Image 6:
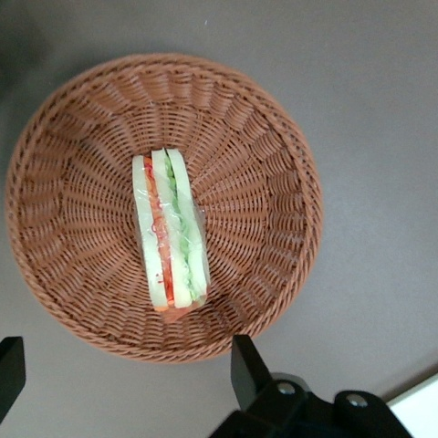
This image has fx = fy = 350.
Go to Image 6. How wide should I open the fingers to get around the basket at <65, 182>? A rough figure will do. Around 11 inches, I'd say.
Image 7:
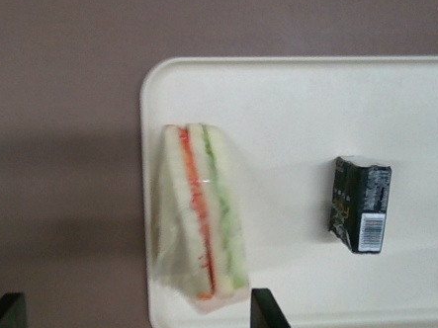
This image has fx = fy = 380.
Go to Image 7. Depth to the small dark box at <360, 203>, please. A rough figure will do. About 12 inches from the camera.
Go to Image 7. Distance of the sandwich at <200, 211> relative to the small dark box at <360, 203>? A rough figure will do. Close to 5 inches.
